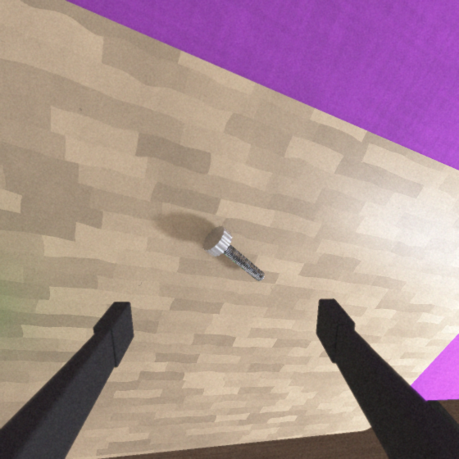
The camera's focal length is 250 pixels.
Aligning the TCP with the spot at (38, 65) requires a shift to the left.
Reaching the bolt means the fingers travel 2 millimeters to the left, 20 millimeters up and 49 millimeters forward.
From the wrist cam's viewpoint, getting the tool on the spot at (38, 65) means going up.
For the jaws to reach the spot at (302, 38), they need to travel 41 millimeters to the right, 130 millimeters up and 51 millimeters forward.
